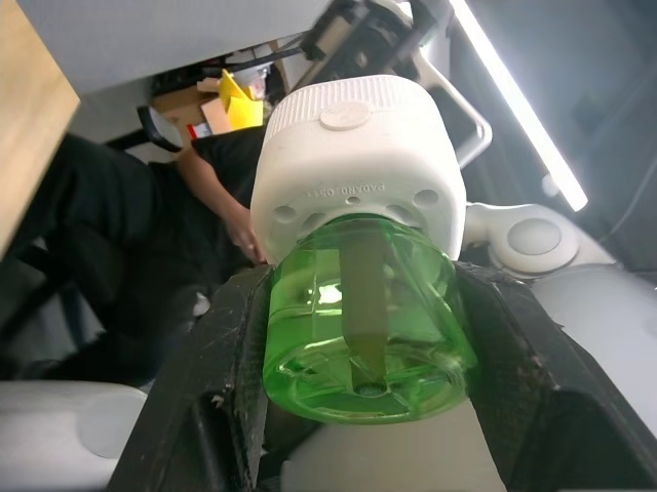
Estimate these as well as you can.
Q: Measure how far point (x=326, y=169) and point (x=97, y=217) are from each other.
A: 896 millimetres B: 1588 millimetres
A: A
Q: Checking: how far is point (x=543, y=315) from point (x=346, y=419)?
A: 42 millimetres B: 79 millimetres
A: A
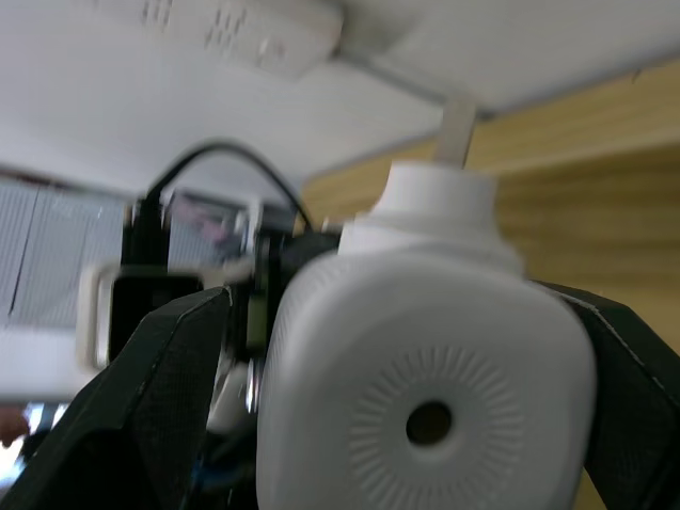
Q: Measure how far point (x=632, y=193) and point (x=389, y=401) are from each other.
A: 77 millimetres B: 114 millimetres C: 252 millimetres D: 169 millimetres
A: C
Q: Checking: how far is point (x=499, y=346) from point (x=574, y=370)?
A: 14 millimetres
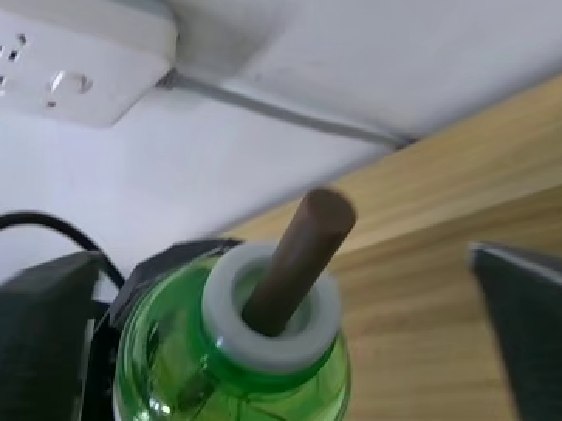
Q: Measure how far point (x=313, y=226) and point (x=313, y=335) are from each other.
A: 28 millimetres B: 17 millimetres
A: A
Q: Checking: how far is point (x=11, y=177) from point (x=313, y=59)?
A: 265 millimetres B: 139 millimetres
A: A
